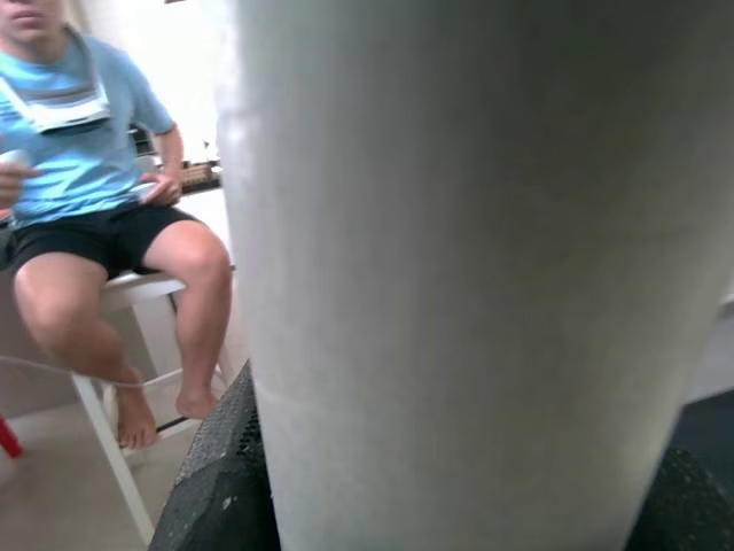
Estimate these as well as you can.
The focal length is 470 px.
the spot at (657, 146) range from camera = 4.3 centimeters
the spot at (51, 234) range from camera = 97.5 centimeters
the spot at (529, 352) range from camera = 5.0 centimeters
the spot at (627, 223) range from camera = 4.5 centimeters
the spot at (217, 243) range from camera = 105.7 centimeters
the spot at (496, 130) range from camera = 4.2 centimeters
